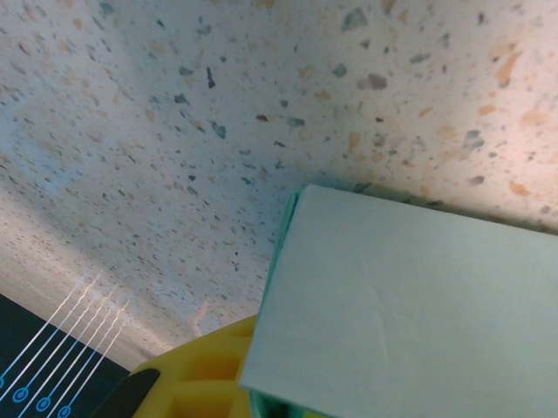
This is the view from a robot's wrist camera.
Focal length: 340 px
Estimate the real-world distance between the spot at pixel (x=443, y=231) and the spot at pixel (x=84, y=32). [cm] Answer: About 7.8 centimetres
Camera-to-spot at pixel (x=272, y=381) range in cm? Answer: About 4.9 centimetres
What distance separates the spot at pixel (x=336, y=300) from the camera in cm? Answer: About 5.3 centimetres
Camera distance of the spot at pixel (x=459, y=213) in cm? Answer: About 6.6 centimetres
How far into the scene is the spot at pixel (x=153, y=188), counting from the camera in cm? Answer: About 10.1 centimetres
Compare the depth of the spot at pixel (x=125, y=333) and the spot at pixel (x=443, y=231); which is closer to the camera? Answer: The spot at pixel (x=443, y=231)
